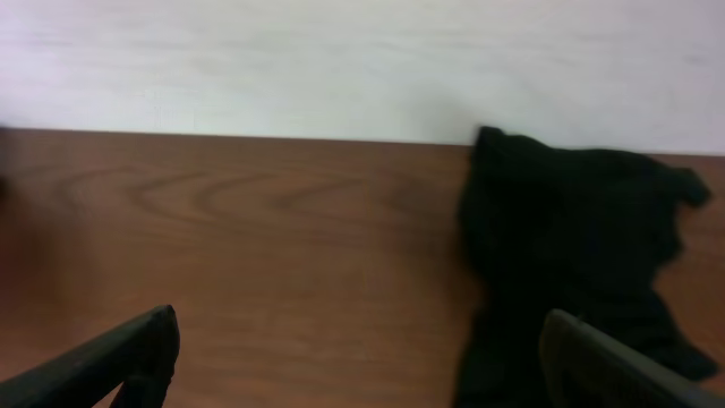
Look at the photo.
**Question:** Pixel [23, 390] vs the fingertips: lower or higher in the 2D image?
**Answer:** Pixel [23, 390] is lower in the 2D image.

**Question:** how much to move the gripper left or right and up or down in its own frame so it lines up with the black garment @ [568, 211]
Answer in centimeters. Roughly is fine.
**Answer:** Shift 21 centimeters to the right and 9 centimeters down.

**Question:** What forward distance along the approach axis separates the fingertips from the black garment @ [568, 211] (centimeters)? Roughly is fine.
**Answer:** 26 centimeters forward.

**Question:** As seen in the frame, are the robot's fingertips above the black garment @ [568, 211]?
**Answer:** No.

